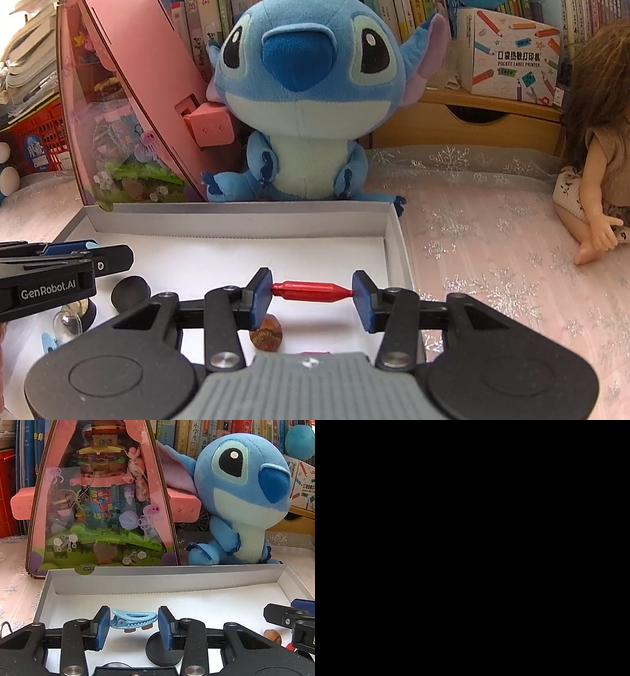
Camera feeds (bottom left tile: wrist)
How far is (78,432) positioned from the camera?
5.90 inches

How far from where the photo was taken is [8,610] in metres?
0.16

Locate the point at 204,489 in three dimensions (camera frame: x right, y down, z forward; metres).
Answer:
(0.055, -0.067, 0.231)

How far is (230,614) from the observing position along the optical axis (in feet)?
0.68

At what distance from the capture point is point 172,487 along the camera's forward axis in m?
0.26

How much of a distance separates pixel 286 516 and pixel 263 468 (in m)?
0.22

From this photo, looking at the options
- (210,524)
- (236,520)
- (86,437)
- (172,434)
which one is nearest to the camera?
(86,437)

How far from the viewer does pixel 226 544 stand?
0.24 meters

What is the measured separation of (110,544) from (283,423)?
1.394 ft

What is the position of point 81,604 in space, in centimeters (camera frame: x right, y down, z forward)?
(-7.5, 5.6, 19.0)

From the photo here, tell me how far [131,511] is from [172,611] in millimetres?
111

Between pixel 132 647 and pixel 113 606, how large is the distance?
4.9 cm

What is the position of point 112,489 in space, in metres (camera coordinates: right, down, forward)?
(-0.044, -0.059, 0.198)

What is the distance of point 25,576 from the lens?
20.9 centimetres

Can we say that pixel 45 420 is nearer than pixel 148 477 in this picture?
No

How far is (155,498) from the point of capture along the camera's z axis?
0.652 feet

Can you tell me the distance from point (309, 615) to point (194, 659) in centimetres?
12.3

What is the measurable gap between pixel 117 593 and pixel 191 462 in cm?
18.0

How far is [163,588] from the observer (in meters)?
0.22

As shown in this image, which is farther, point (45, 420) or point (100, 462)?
point (45, 420)

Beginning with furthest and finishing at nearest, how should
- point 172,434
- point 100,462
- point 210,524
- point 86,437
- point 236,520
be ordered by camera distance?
point 172,434
point 210,524
point 236,520
point 100,462
point 86,437

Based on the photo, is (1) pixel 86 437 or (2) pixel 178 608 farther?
(2) pixel 178 608

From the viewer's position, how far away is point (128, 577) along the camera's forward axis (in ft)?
0.67
